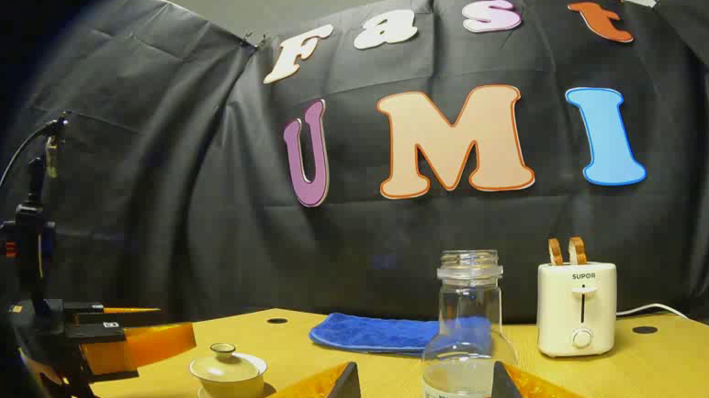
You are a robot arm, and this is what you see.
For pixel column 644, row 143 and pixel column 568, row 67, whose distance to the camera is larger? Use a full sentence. Between pixel column 644, row 143 and pixel column 568, row 67, the one lying at greater depth is pixel column 568, row 67.
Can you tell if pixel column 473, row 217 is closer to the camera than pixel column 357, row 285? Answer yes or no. Yes.
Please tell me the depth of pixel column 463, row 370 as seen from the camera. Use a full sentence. Seen from the camera, pixel column 463, row 370 lies at a depth of 12.4 cm.
